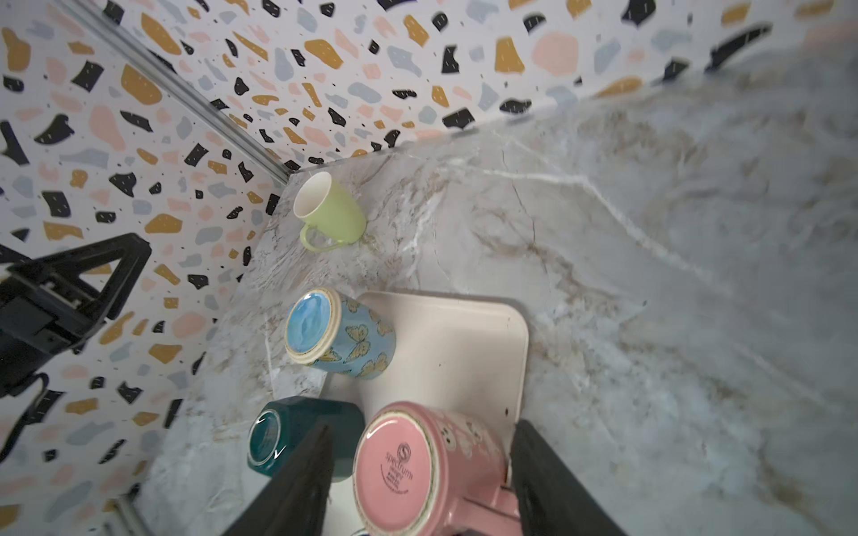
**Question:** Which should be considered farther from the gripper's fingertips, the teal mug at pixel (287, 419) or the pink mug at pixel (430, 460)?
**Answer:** the teal mug

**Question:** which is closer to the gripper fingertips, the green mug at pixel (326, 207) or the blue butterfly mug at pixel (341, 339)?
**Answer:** the blue butterfly mug

